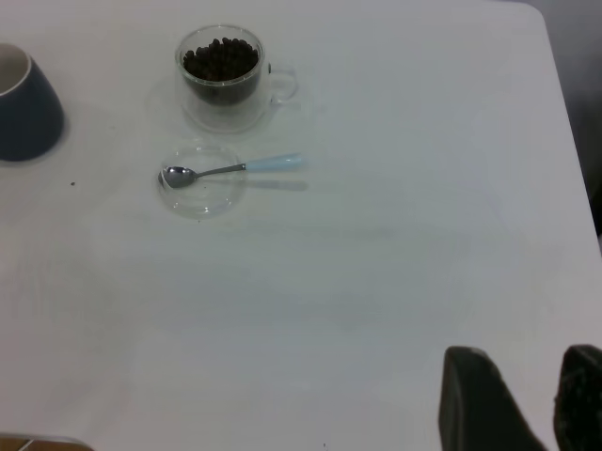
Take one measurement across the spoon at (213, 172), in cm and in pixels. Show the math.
True size: about 14.6 cm
Edge pixels: (159, 178), (301, 164)
Apparent size = sqrt((301 - 159)^2 + (178 - 164)^2) = 143 px
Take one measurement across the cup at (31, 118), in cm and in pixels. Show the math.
True size: about 10.2 cm
Edge pixels: (31, 57), (31, 158)
Apparent size = 158 - 57 = 101 px
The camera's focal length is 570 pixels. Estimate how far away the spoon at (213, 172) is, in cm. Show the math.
Distance from the camera = focal length * true size / apparent size = 570 * 14.6 / 143 = 58.2 cm
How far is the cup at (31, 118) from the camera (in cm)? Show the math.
Distance from the camera = focal length * true size / apparent size = 570 * 10.2 / 101 = 57.6 cm
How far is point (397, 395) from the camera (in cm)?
47.2
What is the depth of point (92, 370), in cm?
48.0
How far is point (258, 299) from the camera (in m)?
0.515
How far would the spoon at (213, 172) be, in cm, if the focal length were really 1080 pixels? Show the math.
Distance from the camera = focal length * true size / apparent size = 1080 * 14.6 / 143 = 110.3 cm
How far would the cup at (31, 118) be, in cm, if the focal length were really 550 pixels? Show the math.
Distance from the camera = focal length * true size / apparent size = 550 * 10.2 / 101 = 55.5 cm
